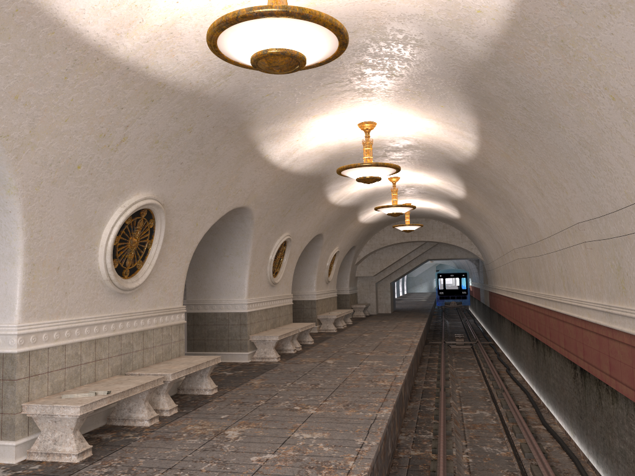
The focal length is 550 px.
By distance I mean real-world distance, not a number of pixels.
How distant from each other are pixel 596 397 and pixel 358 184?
749 centimetres

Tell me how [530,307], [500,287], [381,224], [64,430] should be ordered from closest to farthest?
1. [64,430]
2. [530,307]
3. [500,287]
4. [381,224]

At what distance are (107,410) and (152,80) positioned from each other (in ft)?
12.2

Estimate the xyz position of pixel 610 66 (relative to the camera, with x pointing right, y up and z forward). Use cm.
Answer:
(199, 116, 374)

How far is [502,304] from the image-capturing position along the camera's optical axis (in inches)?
688

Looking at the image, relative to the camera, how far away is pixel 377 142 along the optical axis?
32.3 feet

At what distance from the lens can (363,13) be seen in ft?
16.5

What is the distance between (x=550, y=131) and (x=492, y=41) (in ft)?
4.47

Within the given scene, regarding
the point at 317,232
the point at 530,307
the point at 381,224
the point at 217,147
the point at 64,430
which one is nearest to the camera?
the point at 64,430

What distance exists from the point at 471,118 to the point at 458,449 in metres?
5.00

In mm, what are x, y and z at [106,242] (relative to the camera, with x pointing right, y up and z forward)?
(-2326, -51, 6057)

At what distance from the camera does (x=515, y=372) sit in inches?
583

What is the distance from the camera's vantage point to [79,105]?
4795mm

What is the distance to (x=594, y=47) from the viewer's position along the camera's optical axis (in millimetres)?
3713

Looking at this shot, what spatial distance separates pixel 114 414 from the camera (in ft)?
20.3

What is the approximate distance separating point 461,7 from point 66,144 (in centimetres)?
361

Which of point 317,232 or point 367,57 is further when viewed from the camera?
point 317,232

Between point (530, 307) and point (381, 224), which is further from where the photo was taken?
point (381, 224)

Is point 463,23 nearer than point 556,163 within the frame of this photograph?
Yes

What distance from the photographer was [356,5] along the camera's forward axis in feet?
16.0

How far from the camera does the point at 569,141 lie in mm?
5341

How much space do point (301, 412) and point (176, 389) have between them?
226cm

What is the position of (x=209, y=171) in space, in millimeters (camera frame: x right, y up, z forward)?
(-1481, 909, 7569)
